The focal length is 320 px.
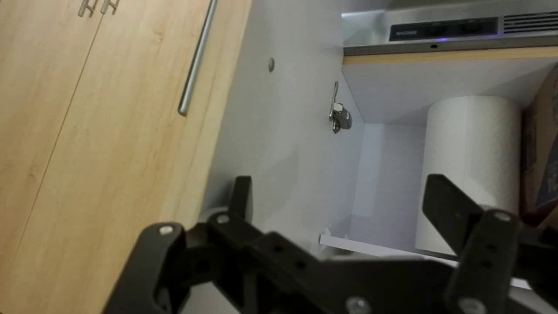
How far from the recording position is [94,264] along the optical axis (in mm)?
621

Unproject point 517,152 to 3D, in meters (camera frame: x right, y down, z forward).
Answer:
(0.414, -0.009, 0.561)

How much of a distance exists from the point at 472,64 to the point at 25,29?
1.261 meters

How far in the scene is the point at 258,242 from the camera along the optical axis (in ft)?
0.309

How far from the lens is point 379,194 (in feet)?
2.347

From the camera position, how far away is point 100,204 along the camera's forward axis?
661mm

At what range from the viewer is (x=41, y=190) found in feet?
2.474

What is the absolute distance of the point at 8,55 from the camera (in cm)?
101.7

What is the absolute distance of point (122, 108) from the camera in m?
0.724

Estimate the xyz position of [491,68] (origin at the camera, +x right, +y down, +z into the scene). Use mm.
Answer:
(313, -133, 476)

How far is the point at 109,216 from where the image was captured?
2.104ft

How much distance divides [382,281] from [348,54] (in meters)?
0.502

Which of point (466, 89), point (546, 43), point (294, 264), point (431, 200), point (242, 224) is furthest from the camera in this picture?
point (466, 89)

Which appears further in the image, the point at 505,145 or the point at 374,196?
the point at 374,196

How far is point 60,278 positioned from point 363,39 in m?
0.737

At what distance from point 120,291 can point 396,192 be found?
692mm

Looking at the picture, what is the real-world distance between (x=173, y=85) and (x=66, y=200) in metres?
0.350

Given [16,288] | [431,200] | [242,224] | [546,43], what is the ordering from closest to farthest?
[242,224]
[431,200]
[546,43]
[16,288]

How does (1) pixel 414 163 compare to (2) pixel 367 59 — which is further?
(1) pixel 414 163

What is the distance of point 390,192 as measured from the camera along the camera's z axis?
710 millimetres

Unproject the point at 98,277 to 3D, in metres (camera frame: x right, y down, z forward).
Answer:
(-0.347, 0.228, 0.608)

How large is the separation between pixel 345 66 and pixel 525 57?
246mm
